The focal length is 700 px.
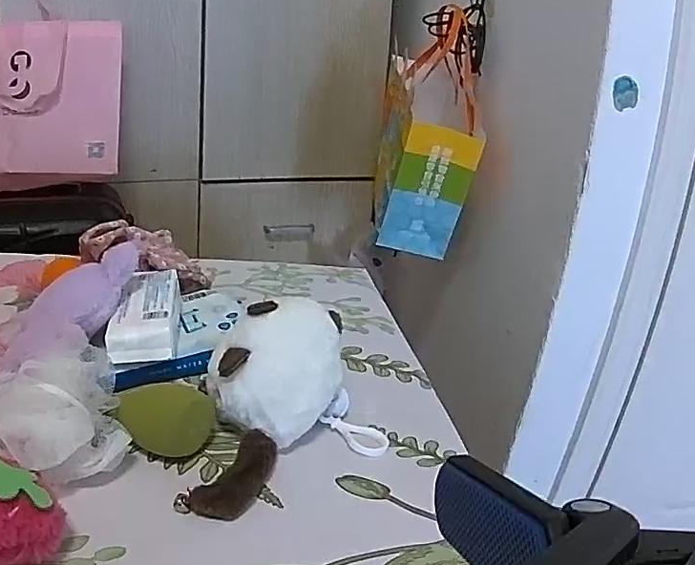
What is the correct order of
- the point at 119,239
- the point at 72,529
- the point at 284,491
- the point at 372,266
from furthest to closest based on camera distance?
the point at 372,266 → the point at 119,239 → the point at 284,491 → the point at 72,529

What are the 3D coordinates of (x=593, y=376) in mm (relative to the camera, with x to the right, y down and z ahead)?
(311, 113, 850)

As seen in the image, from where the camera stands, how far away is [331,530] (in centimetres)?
33.7

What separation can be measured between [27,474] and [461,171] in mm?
736

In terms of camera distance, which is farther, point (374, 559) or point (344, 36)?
point (344, 36)

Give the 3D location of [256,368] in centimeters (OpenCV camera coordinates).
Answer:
(-4.8, 4.6, 37.1)

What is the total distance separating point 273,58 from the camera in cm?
122.0

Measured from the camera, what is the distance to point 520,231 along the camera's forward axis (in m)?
0.874

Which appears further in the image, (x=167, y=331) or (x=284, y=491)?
(x=167, y=331)

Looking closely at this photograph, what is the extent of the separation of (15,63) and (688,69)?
3.094 feet

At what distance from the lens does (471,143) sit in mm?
898

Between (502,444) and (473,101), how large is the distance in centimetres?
45.5

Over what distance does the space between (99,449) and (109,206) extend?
2.641 feet

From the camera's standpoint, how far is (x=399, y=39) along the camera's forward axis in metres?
1.293

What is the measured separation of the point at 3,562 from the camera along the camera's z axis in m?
0.264

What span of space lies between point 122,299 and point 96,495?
14.6cm

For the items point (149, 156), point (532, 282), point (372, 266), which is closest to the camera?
point (532, 282)

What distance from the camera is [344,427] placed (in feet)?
1.355

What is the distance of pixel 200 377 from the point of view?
44.1 cm

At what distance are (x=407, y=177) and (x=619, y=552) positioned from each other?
0.875m

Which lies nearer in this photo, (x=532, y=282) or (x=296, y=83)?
(x=532, y=282)

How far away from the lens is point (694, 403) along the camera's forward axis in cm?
90.0

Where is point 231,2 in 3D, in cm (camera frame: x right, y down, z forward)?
(-18.4, -48.4, 114.9)
